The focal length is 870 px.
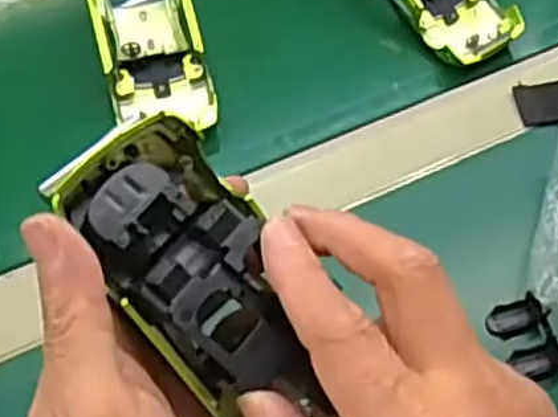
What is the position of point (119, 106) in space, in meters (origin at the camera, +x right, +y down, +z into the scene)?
(-0.085, -0.055, 0.471)

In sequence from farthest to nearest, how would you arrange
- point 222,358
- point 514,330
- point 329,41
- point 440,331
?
point 329,41, point 514,330, point 222,358, point 440,331

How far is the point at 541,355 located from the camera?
0.39m

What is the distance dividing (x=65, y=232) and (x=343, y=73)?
0.881ft

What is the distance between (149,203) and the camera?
0.28m

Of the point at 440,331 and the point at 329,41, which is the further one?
the point at 329,41

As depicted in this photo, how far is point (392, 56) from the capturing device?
1.610 feet

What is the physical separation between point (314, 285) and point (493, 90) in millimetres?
252

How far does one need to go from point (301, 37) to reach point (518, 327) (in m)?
0.22

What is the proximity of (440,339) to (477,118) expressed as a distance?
244mm

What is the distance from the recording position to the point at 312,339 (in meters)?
0.25

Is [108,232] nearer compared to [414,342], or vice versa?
[414,342]

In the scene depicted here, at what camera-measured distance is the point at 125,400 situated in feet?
0.82

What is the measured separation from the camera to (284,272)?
0.853 ft

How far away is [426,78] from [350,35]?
5.7 centimetres

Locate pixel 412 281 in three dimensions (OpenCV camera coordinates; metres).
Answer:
(0.038, 0.021, 0.246)

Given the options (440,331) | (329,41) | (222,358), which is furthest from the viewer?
(329,41)

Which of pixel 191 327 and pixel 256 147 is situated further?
pixel 256 147

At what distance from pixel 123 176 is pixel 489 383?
12.8cm

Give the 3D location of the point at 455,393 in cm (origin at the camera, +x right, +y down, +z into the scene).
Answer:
(4.7, 4.9, 23.1)

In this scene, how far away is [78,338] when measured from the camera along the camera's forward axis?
0.819ft

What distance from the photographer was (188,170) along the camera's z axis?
0.30 metres

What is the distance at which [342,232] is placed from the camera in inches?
10.40
